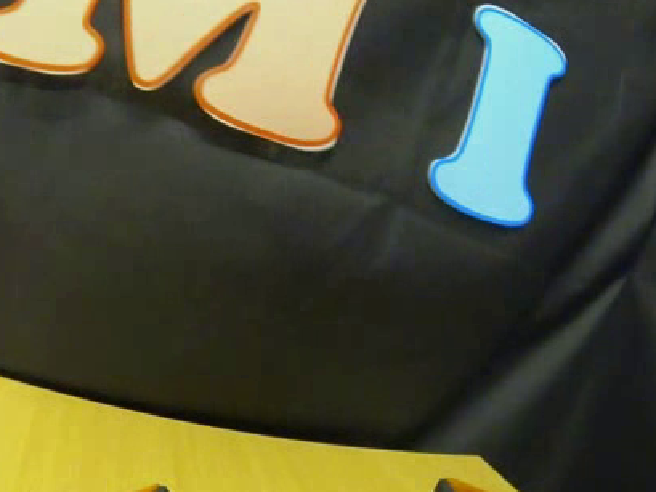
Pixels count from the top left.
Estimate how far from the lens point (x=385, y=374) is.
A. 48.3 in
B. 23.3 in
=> B
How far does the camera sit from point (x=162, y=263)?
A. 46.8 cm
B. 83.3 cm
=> A
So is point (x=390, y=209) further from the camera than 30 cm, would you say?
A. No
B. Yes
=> B
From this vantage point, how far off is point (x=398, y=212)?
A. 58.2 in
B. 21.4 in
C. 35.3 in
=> B
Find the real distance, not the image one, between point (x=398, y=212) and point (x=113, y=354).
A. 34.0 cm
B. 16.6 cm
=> A
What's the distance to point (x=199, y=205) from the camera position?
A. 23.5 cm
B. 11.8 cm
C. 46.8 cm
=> C
